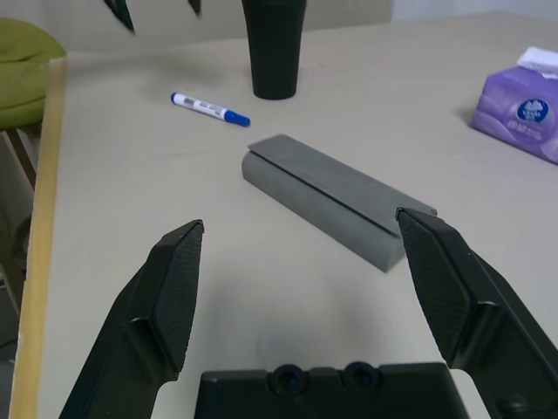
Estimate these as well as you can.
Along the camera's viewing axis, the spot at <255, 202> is 28.9 centimeters out.
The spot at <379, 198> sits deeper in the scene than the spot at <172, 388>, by 8.0 centimeters.
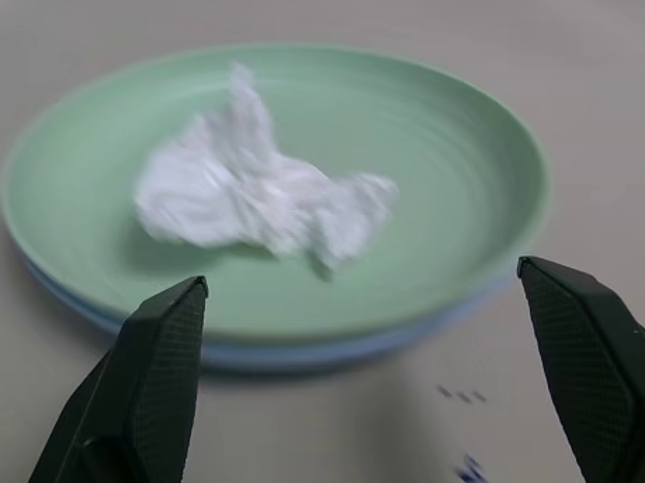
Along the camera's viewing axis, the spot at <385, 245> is 20.0 centimeters out.
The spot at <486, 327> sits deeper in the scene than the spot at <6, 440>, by 4.4 centimeters.
